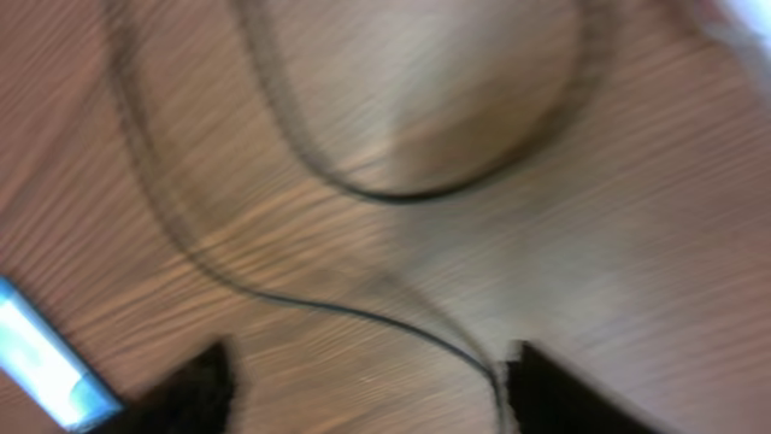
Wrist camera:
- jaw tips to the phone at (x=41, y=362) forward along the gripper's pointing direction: 167mm.
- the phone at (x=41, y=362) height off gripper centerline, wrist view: Down: 172mm.
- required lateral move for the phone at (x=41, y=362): Left.
